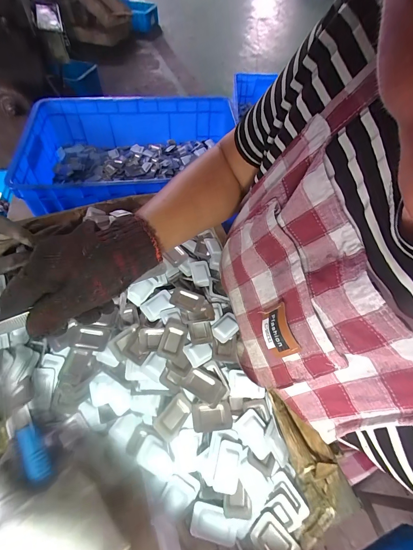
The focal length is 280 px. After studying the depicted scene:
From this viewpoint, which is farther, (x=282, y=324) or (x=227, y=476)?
(x=227, y=476)

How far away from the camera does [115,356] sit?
0.30 metres

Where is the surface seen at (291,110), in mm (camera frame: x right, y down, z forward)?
(74, -143, 246)

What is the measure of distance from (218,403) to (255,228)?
18.1 centimetres

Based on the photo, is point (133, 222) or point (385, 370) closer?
point (385, 370)

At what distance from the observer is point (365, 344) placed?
19.3cm

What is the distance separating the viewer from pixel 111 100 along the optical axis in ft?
2.44

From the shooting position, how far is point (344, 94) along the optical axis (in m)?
0.21

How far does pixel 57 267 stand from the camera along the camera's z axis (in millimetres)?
238

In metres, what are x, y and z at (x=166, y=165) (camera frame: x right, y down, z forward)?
(-0.109, -0.297, 0.760)

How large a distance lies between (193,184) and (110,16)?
261.5 centimetres

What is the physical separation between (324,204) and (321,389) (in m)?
0.15

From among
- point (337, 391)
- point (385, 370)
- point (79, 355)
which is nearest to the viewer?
point (385, 370)

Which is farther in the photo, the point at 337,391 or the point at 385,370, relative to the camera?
the point at 337,391

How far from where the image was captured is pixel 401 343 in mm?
179

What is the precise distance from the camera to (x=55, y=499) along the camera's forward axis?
207 mm

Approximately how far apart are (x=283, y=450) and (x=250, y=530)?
0.235 feet

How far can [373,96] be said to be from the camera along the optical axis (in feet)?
0.64

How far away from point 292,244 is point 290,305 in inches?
2.02

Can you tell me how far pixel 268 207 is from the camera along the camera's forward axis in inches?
10.07

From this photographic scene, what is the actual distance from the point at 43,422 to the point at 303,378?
26.2 cm

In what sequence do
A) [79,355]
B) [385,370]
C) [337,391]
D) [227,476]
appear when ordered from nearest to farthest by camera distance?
[385,370]
[337,391]
[227,476]
[79,355]

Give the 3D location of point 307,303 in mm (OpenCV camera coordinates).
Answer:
(78, 21, 218)
